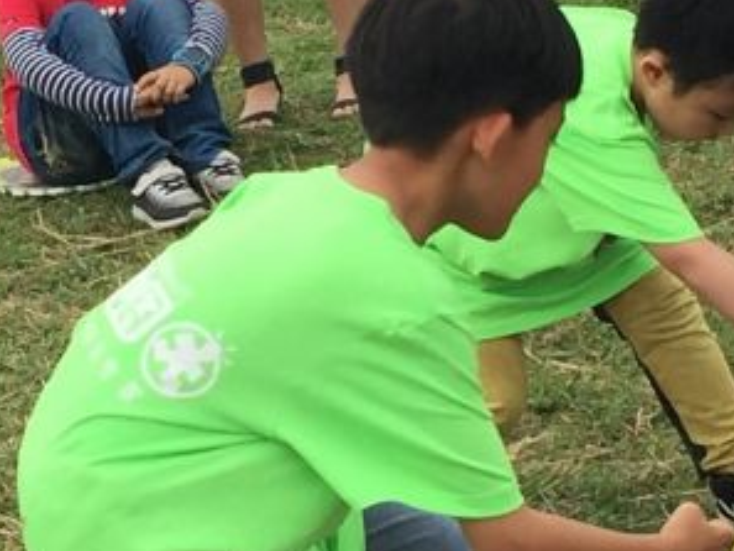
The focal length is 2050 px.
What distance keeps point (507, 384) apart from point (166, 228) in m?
1.82

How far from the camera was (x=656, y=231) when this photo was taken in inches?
130

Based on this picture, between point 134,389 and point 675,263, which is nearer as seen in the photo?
point 134,389

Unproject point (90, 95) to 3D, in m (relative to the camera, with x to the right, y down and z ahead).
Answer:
(-0.75, -0.49, 5.61)

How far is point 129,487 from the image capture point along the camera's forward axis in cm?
217

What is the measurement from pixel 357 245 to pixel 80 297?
10.0 feet

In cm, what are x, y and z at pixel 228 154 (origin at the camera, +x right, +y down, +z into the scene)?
(-38, -33, 570)

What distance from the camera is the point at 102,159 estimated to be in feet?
19.1

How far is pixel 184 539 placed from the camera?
7.07 ft

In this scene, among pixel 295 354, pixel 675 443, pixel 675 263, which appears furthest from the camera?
pixel 675 443

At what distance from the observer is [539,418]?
4214 mm

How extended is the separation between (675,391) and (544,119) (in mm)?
1532

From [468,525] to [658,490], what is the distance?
1.72m

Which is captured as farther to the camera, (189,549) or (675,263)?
(675,263)

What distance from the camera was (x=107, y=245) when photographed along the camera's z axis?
5431 millimetres

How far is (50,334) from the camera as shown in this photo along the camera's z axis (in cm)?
489

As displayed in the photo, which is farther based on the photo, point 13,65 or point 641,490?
point 13,65

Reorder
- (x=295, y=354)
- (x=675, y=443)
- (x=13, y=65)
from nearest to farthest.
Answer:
(x=295, y=354) → (x=675, y=443) → (x=13, y=65)

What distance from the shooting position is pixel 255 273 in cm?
215

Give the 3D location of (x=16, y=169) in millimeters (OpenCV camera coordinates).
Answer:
(-1009, -305, 5916)

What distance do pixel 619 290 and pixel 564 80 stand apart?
4.65 feet

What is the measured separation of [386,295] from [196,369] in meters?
0.22

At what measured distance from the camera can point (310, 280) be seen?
6.97ft
